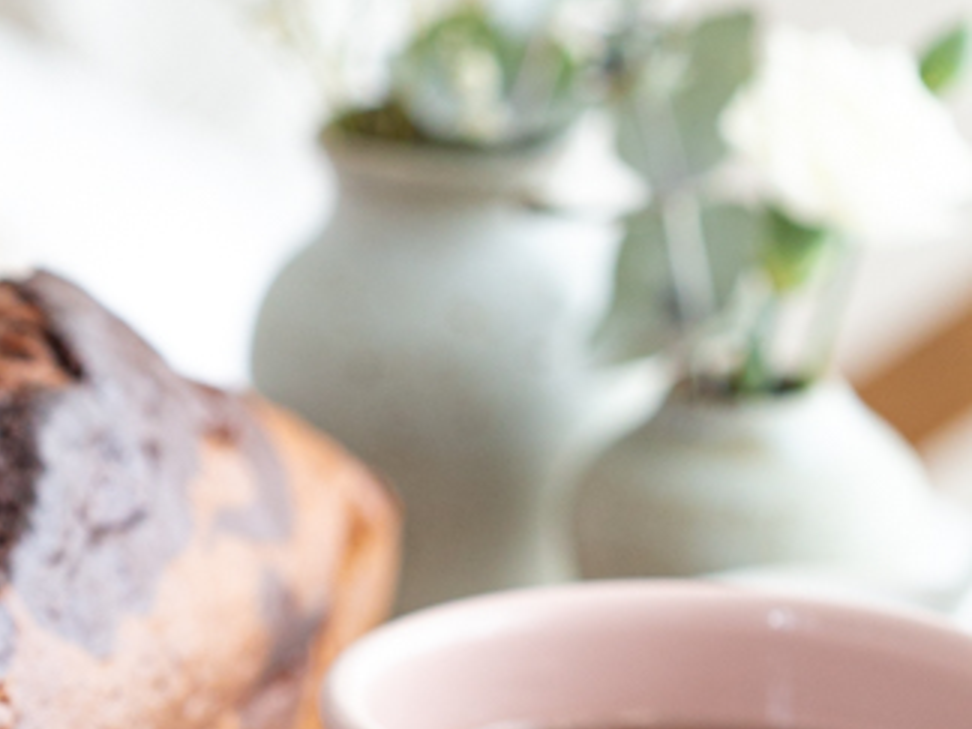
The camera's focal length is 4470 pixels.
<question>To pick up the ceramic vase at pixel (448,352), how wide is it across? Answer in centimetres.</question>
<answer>5.5</answer>
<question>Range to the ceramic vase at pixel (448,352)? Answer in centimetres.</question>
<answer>71.9</answer>
